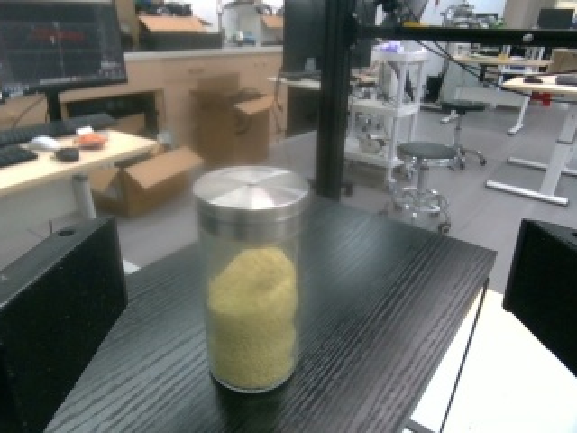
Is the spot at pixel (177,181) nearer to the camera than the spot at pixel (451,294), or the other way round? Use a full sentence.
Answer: Measured from the camera, the closer of the spot at pixel (451,294) and the spot at pixel (177,181) is the spot at pixel (451,294).
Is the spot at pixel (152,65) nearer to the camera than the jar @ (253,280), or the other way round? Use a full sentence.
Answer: Measured from the camera, the closer of the jar @ (253,280) and the spot at pixel (152,65) is the jar @ (253,280).
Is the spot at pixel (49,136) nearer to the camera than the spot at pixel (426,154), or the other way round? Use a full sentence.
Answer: Measured from the camera, the closer of the spot at pixel (426,154) and the spot at pixel (49,136) is the spot at pixel (49,136).
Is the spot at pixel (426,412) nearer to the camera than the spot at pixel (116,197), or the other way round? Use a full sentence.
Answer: Measured from the camera, the closer of the spot at pixel (116,197) and the spot at pixel (426,412) is the spot at pixel (426,412).
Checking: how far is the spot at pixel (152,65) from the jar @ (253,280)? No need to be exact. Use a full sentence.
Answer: The distance separating the spot at pixel (152,65) and the jar @ (253,280) is roughly 266 cm.
